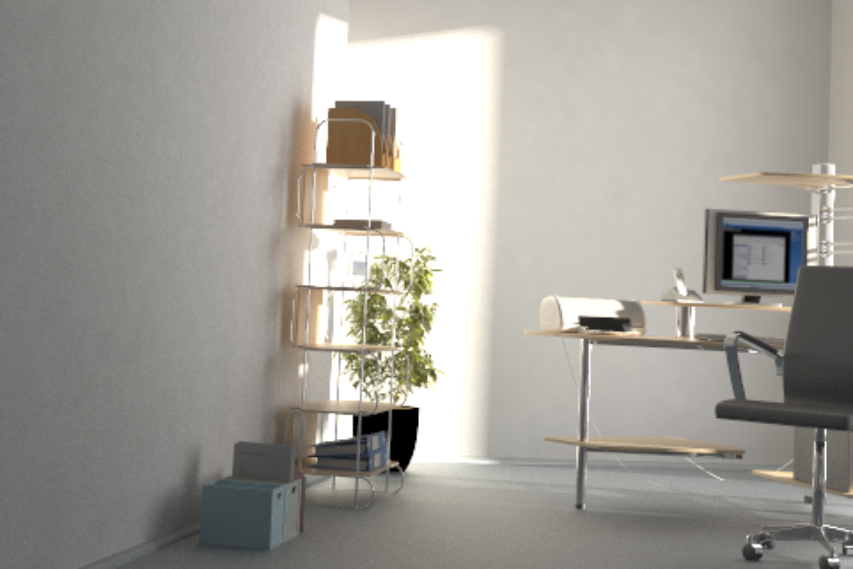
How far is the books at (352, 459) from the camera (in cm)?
660.3
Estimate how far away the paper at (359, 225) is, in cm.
678.0
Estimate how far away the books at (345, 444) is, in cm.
661.0
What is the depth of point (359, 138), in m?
6.599
